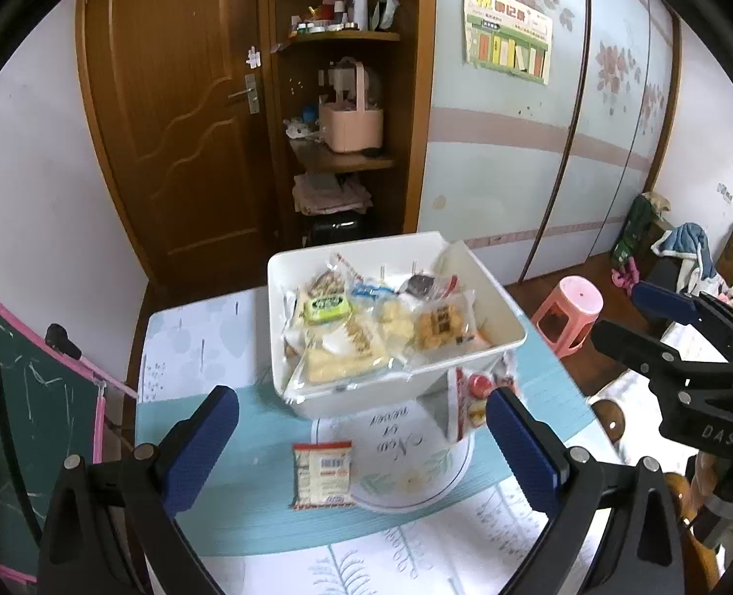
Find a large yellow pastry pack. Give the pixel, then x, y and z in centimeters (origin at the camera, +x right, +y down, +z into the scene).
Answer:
[346, 350], at (-2.2, 6.0, 33.5)

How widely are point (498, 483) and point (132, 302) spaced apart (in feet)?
5.30

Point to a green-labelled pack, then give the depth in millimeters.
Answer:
(325, 309), 423 millimeters

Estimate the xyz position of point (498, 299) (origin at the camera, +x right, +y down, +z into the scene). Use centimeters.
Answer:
(18.8, 0.2, 39.6)

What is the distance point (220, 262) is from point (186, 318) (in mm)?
1202

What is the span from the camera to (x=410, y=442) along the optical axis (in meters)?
0.33

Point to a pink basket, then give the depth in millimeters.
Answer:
(351, 127), 848 millimeters

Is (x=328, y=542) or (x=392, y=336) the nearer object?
(x=328, y=542)

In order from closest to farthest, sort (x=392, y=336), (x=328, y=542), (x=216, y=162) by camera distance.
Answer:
(x=328, y=542), (x=392, y=336), (x=216, y=162)

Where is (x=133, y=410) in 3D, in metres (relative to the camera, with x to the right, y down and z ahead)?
(-0.955, 0.459, 0.887)

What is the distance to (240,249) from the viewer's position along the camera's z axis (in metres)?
1.53

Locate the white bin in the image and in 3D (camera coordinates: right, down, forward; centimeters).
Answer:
[401, 386], at (4.1, 10.1, 32.9)

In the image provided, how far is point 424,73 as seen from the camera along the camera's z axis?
2.058 ft

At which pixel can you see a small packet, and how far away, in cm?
[323, 475], 29.0 cm

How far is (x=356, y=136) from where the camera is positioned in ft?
2.88

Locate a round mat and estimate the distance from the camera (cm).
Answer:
(410, 467), 31.1 cm

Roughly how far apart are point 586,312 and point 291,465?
1209 millimetres

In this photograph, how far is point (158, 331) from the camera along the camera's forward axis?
43.8cm

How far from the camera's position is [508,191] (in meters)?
1.05

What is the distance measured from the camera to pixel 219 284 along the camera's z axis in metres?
1.46

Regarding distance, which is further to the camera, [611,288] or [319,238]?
[611,288]

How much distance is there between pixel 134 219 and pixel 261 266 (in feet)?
2.53

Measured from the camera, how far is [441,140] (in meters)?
0.82
